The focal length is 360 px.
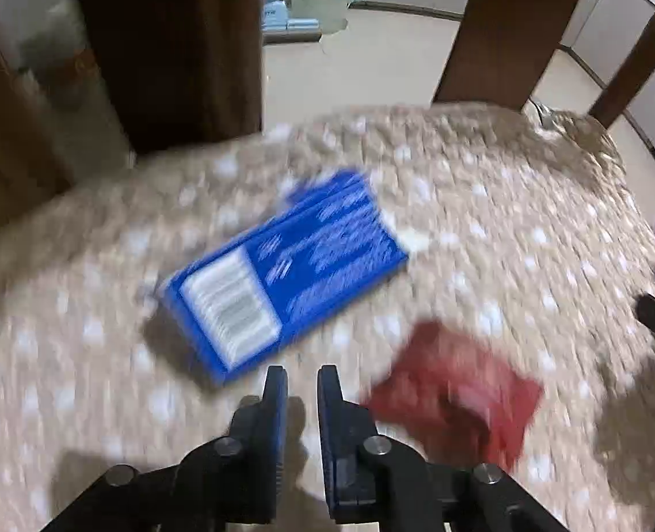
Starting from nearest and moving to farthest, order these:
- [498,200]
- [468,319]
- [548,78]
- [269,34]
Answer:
[468,319] < [498,200] < [269,34] < [548,78]

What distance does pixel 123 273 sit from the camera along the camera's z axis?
0.16 meters

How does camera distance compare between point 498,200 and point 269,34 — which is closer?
point 498,200

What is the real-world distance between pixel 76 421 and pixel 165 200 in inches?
4.66

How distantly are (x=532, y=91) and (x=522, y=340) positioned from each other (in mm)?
185

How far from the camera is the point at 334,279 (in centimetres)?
14.4

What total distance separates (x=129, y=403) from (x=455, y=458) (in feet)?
0.50

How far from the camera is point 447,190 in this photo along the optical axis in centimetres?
22.0

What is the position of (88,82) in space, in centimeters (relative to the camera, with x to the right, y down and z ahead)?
(-66.9, -54.3, 74.2)

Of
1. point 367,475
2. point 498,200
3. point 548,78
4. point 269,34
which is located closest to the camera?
point 367,475

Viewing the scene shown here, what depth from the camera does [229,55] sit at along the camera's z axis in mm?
129

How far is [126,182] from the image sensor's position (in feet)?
0.46

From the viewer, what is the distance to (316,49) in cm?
98.1

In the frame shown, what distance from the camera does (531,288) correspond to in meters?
0.20

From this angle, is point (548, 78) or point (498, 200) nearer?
point (498, 200)

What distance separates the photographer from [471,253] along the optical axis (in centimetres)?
20.1

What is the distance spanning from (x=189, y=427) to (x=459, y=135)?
0.777 feet

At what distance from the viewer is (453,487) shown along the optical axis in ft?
0.21

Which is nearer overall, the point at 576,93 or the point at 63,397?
the point at 63,397

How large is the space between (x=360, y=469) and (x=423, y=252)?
14.3 cm

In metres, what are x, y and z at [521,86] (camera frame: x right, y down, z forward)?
(0.143, -0.132, 0.206)

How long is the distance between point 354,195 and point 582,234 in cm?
21.1

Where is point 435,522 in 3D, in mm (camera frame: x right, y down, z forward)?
(21, 47, 51)
